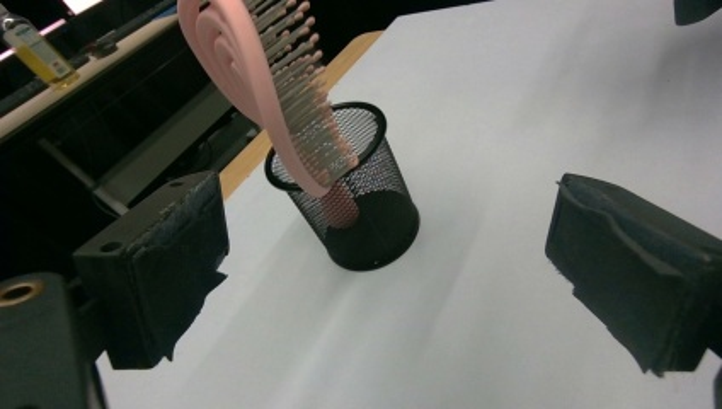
Along the viewing direction, how far away is the spot at x=469, y=285? Report lengths in millimetres.
243 mm
Identify whichever of the spot at x=423, y=309 and the spot at x=511, y=350 lies farther from the camera.
the spot at x=423, y=309
Between the spot at x=702, y=196 and the spot at x=423, y=309, what's the distance? Report lengths in millimetres.
186 mm
What's the depth of the spot at x=702, y=196 in this frame? Report lengths in millimetres.
227 mm
Give the depth of the spot at x=401, y=140 relative to the camera. Report lengths in millimetres.
385 mm
